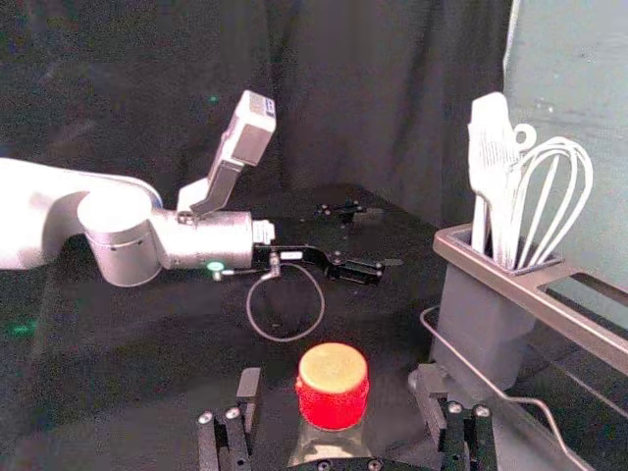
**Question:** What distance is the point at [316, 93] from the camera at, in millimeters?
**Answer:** The estimated depth of the point at [316, 93] from the camera is 767 millimeters.

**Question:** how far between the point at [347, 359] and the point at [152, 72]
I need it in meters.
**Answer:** Straight-line distance, the point at [347, 359] to the point at [152, 72]: 0.661 meters.

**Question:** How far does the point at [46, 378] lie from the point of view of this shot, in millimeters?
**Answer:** The point at [46, 378] sits 363 millimeters from the camera.

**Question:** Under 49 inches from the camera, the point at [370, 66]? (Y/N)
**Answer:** Y.

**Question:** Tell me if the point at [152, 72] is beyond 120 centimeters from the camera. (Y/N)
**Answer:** N.

